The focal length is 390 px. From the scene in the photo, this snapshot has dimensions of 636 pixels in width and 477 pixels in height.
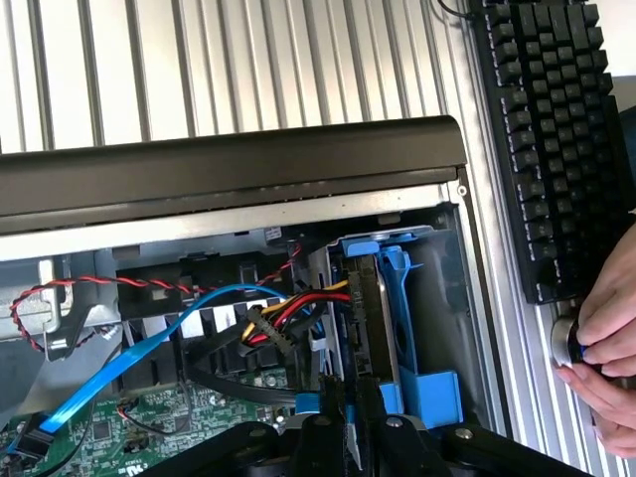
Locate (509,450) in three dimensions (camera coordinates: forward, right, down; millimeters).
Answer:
(91, 45, 49)

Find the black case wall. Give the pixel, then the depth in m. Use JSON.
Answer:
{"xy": [230, 169], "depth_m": 0.177}

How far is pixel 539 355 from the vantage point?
1.242 ft

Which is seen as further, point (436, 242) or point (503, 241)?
point (503, 241)

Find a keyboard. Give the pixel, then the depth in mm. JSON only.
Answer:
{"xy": [556, 139], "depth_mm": 366}

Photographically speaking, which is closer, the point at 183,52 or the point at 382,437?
the point at 382,437

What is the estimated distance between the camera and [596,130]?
1.229 ft

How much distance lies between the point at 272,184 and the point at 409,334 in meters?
0.115

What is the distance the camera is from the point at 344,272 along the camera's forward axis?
199mm

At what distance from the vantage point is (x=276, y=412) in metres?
0.314

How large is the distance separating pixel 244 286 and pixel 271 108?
20.3cm

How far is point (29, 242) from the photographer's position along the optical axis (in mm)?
162

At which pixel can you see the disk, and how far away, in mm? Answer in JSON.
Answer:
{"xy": [364, 318], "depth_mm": 194}

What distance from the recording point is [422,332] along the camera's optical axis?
237 millimetres

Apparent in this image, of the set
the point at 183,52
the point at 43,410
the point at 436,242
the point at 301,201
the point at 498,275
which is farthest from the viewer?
the point at 498,275

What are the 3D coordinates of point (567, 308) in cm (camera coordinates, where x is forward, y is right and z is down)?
(38.4, 24.9, 6.5)

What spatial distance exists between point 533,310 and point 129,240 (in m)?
0.369

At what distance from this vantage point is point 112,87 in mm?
339

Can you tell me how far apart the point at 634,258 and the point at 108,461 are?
43.9cm

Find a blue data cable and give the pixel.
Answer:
[117,364]

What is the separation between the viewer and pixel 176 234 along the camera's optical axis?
17.1cm
